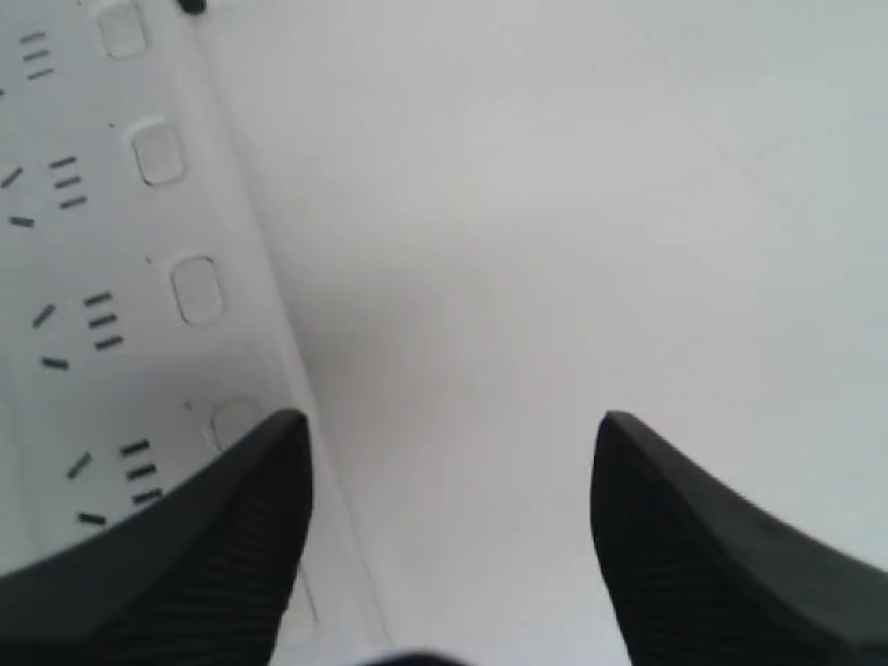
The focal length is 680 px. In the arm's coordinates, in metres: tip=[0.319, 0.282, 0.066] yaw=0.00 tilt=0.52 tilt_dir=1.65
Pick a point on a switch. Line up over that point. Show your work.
Switch: at (196, 280)
Spot straight below the gripper: (454, 466)
Error right in the image ≈ -0.069 m
Error up in the image ≈ 0.049 m
Image right, in the arm's axes = (cos(yaw), sin(yaw)) = (cos(0.00), sin(0.00)) = (1.000, 0.000)
Image up, in the arm's axes = (-sin(yaw), cos(yaw)) = (0.000, 1.000)
Move = error right × image right + error up × image up = -0.069 × (1.000, 0.000) + 0.049 × (0.000, 1.000) = (-0.069, 0.049) m
New position = tip + move = (0.319, 0.282) + (-0.069, 0.049) = (0.250, 0.331) m
Distance to move = √((-0.069)² + 0.049²) = 0.085 m
Lined up already (within 0.02 m)? 0.085 ≥ 0.02, so no
